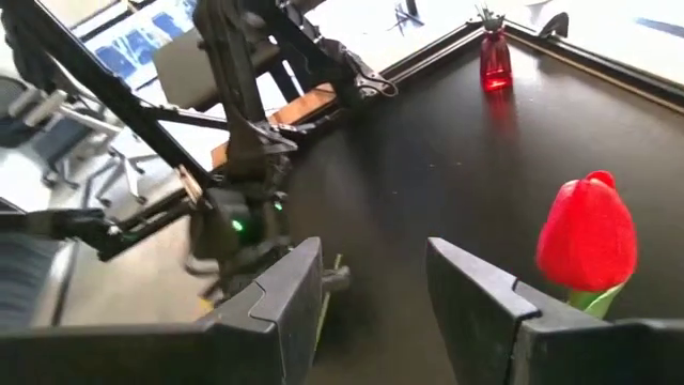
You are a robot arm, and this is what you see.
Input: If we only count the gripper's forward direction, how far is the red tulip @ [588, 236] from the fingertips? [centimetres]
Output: 1.6 centimetres.
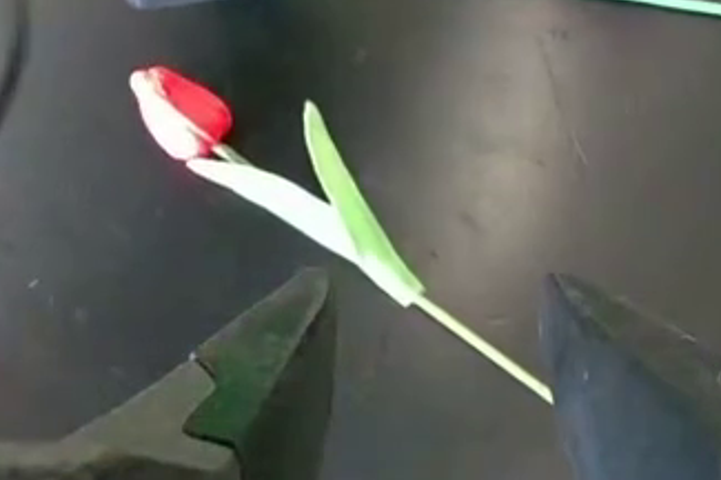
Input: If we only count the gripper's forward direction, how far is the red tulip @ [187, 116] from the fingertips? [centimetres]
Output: 20.0 centimetres.
